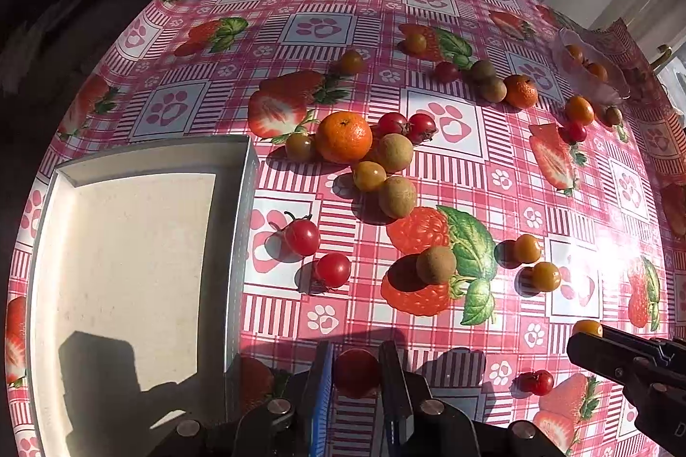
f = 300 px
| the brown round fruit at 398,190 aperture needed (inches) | 1.0 |
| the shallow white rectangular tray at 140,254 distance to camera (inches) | 7.3 |
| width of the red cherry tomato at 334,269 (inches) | 0.8 |
